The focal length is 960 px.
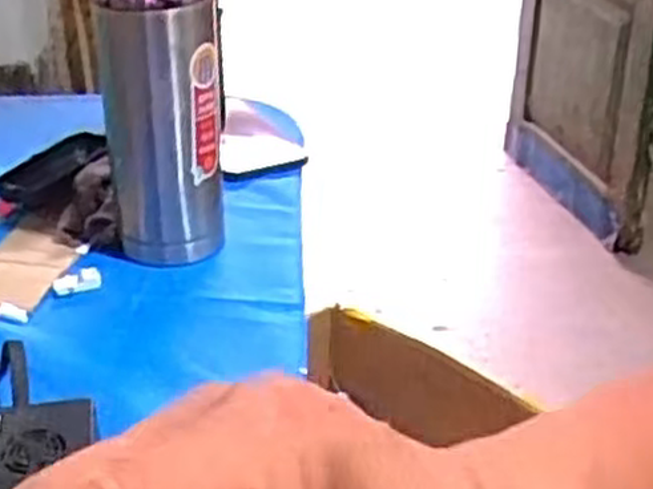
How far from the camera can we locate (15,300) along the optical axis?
62.9 centimetres

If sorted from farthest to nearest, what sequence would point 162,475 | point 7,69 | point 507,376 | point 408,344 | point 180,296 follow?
point 7,69 > point 507,376 > point 408,344 > point 180,296 > point 162,475

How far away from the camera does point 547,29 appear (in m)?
1.905

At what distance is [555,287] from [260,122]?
2.945 ft

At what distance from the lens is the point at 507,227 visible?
1942 mm

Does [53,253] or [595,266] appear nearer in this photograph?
[53,253]

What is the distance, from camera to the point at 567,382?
1611 mm

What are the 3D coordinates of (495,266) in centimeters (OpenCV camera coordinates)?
(31.4, 4.1, 181.8)

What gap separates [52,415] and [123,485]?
12.20 inches

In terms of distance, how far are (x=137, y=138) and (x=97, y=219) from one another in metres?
0.086

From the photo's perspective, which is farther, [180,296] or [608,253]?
[608,253]

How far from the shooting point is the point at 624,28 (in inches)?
69.07

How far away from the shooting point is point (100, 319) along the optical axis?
609 mm

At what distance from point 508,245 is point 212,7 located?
1.339 metres

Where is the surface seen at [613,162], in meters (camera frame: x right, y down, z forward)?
(0.531, -0.151, 1.820)

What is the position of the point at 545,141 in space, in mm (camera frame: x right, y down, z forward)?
(455, -214, 2034)

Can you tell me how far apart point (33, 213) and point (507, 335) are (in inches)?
42.75

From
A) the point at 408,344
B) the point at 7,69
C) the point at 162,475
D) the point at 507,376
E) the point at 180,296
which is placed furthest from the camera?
the point at 7,69

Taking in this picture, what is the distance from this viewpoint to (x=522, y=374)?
63.32 inches

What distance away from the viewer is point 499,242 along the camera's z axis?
1895 mm

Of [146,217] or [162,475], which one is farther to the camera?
[146,217]

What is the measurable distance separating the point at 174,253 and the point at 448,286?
113.3 centimetres

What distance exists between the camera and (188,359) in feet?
1.863
